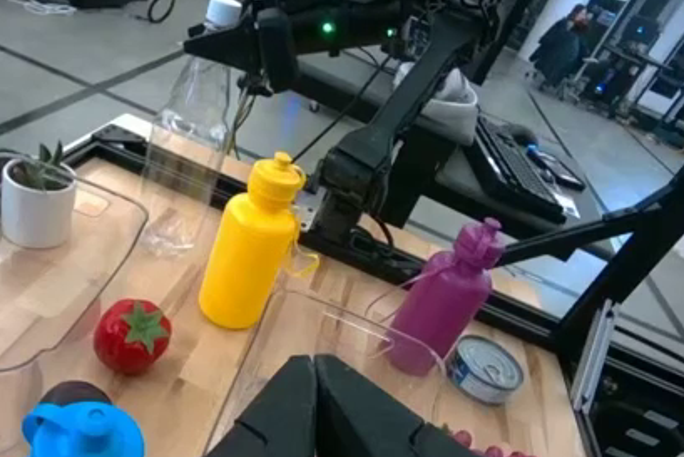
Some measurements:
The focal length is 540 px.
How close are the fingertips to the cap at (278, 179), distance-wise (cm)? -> 40.7 centimetres
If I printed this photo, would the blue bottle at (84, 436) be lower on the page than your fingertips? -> yes
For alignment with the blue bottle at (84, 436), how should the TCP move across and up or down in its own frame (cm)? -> 8.4 centimetres left, 7.9 centimetres down
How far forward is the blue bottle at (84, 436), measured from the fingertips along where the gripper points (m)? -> 0.088 metres
